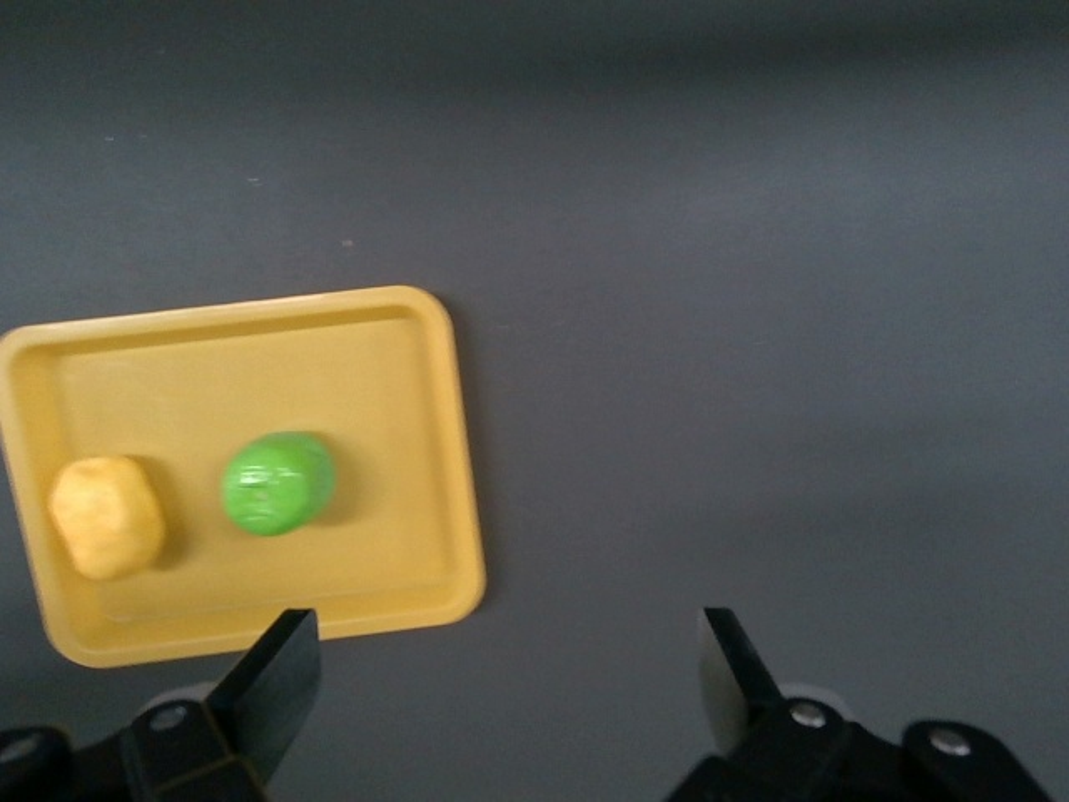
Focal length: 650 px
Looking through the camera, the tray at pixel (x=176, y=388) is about 49.7 cm away.
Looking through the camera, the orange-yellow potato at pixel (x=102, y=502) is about 46.3 cm away.
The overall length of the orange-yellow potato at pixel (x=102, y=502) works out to 9.0 cm.
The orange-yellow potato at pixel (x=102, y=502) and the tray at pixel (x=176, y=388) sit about 9.6 cm from each other.
